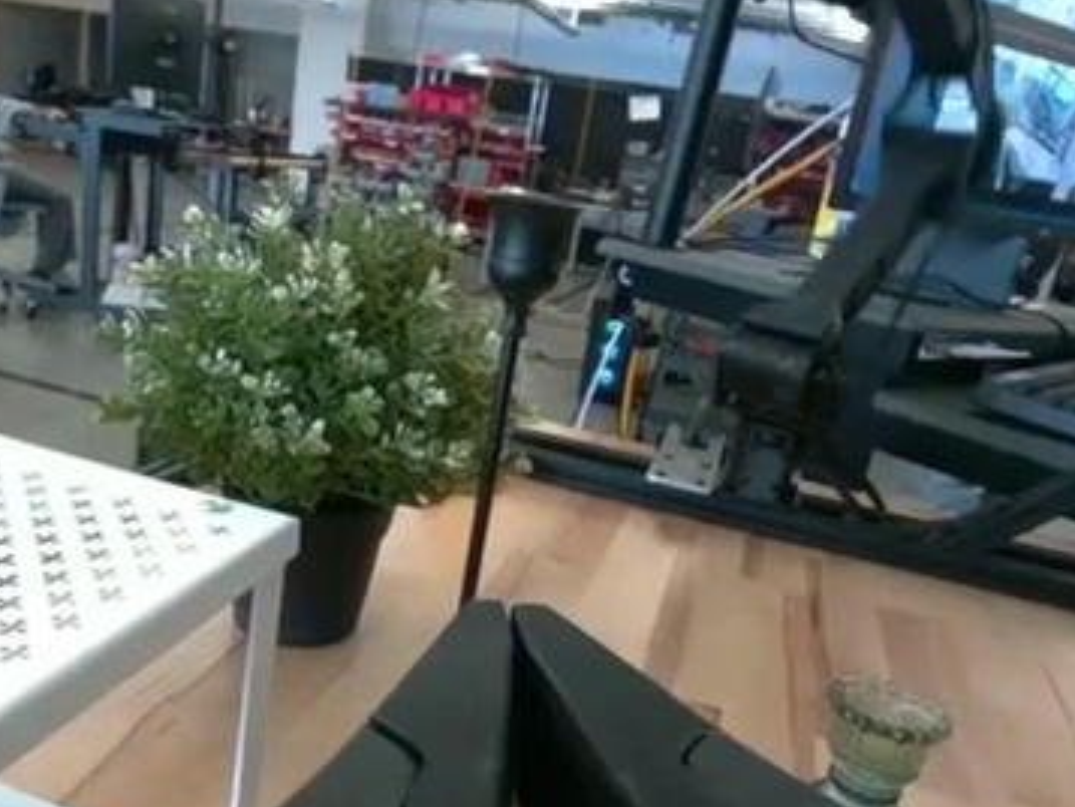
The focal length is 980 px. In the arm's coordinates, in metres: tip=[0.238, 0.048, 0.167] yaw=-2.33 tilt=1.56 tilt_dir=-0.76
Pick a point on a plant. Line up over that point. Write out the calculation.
Plant: at (308, 344)
Spot straight below the gripper: below the picture
Gap right in the picture ≈ -0.053 m
Gap up in the picture ≈ 0.311 m
Picture right, in the arm's axes = (cos(yaw), sin(yaw)) = (cos(-2.33), sin(-2.33)) = (-0.688, -0.725)
Picture up, in the arm's axes = (-sin(yaw), cos(yaw)) = (0.725, -0.688)
Move = gap right * picture right + gap up * picture up = -0.053 * (-0.688, -0.725) + 0.311 * (0.725, -0.688) = (0.262, -0.176) m
Target = tip + move = (0.238, 0.048) + (0.262, -0.176) = (0.500, -0.128) m
Distance to move = sqrt(0.262^2 + (-0.176)^2) = 0.316 m
Lined up already (within 0.02 m)? 0.316 >= 0.02, so no
